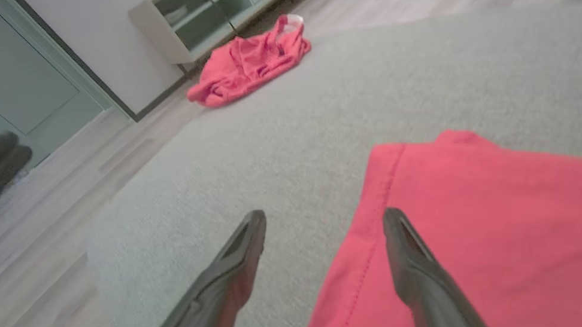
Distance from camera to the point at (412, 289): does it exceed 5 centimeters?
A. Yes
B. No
A. Yes
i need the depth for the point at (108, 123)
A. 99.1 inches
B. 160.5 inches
A. 99.1 inches
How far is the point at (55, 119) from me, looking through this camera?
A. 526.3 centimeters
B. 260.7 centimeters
B. 260.7 centimeters
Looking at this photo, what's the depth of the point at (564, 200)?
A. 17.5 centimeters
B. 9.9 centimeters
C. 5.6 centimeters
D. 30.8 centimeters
B. 9.9 centimeters
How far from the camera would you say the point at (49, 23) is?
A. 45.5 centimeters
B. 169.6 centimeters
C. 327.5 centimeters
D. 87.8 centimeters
B. 169.6 centimeters
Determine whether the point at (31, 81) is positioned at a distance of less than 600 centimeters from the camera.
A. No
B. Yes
B. Yes
